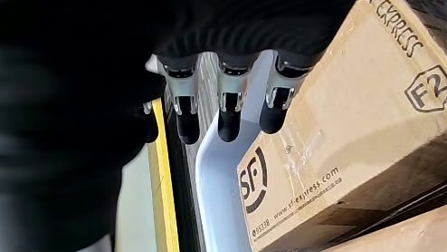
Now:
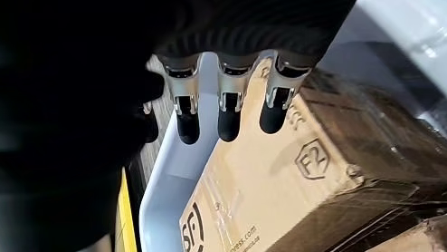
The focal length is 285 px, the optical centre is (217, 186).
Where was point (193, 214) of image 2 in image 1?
[255, 159]
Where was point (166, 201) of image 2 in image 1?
[225, 147]
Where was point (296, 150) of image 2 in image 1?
[408, 79]
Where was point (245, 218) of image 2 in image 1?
[325, 160]
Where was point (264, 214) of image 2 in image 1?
[352, 154]
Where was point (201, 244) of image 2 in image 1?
[263, 189]
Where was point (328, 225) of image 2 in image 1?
[428, 167]
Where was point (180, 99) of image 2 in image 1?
on the gripper
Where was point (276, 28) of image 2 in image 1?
on the gripper
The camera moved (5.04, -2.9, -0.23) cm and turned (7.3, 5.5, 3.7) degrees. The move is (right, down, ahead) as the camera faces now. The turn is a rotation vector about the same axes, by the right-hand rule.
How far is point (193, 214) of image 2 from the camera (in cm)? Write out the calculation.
In image 1: (255, 159)
Lens distortion: small
With the camera's turn undone = (255, 159) rotated by (-7.3, -5.5, -3.7) degrees = (227, 194)
Disparity in x = 227 - 193 = 34 px
Pixels from centre = 227 - 217 = 10 px
Depth = (focal length * move right - pixels from centre * move ahead) / disparity = (285 * 5.04 - 10 * (-0.23)) / 34 = (1436.4 - (-2.3)) / 34 = 1438.7 / 34 = 42.3 cm
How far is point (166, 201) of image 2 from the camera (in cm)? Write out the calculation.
In image 1: (225, 147)
Lens distortion: small
With the camera's turn undone = (225, 147) rotated by (-7.3, -5.5, -3.7) degrees = (196, 184)
Disparity in x = 196 - 166 = 30 px
Pixels from centre = 196 - 217 = -21 px
Depth = (focal length * move right - pixels from centre * move ahead) / disparity = (285 * 5.04 - (-21) * (-0.23)) / 30 = (1436.4 - 4.83) / 30 = 1431.57 / 30 = 47.7 cm
